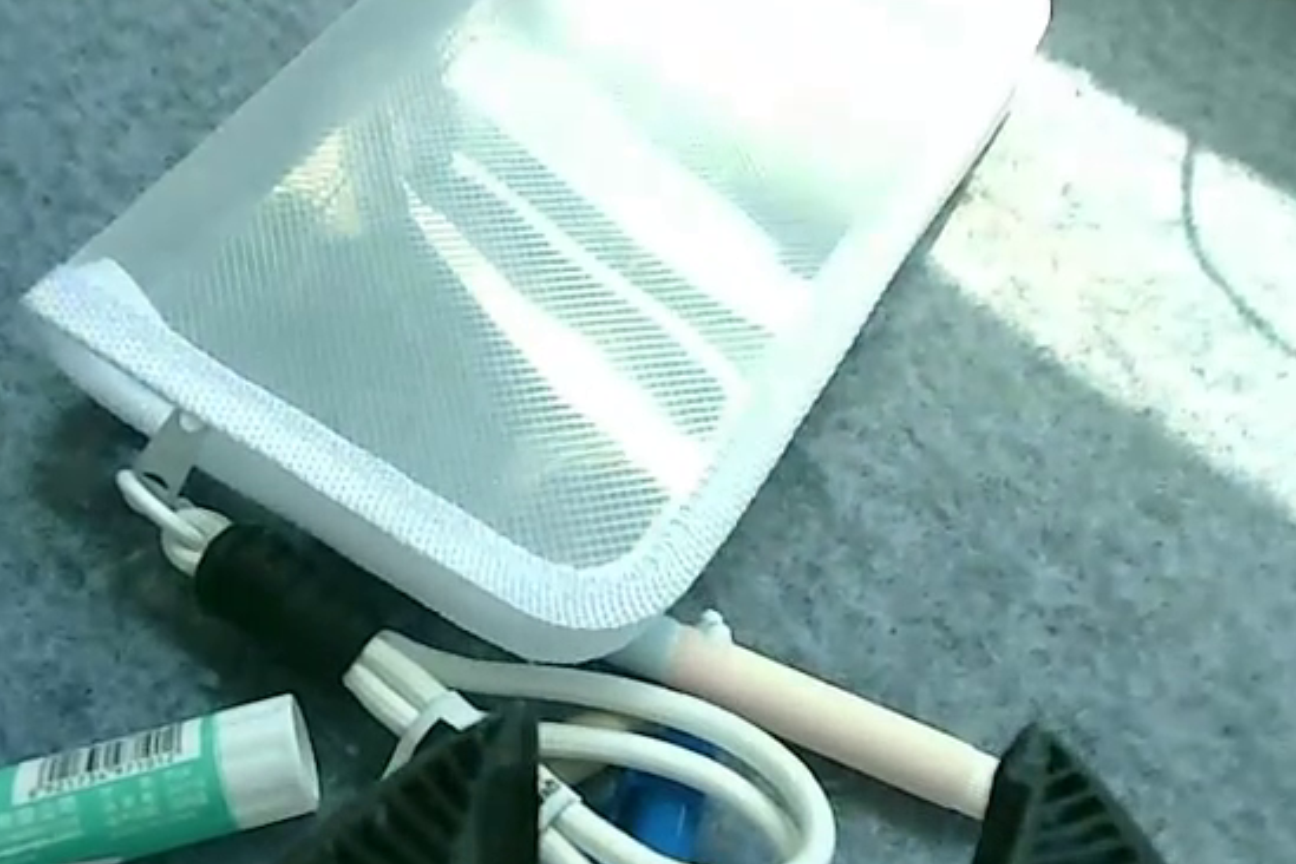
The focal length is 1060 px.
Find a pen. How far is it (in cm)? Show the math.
Pixel: (834, 721)
Edges: (795, 742), (822, 682)
Span in pixels = √((822 − 795)² + (742 − 682)²) = 66 px
Actual span ≈ 1.2 cm
Distance from the camera = focal length × actual span ÷ span in pixels = 1060 × 1.2 ÷ 66 = 19.3 cm
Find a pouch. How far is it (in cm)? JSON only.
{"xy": [541, 279], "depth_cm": 22.6}
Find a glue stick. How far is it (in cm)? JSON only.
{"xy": [69, 801], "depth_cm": 15.9}
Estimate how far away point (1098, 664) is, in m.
0.207
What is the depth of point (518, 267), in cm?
22.7
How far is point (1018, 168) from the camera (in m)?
0.256
